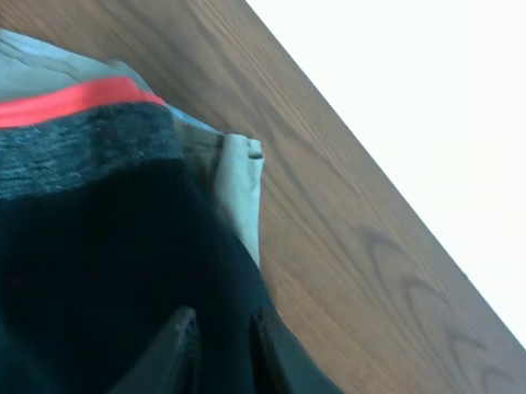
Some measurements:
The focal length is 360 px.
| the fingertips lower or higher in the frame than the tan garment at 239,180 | Lower |
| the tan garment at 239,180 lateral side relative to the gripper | Right |
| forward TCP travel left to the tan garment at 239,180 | 17.8 centimeters |
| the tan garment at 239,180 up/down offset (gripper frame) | Down: 3.5 centimeters |
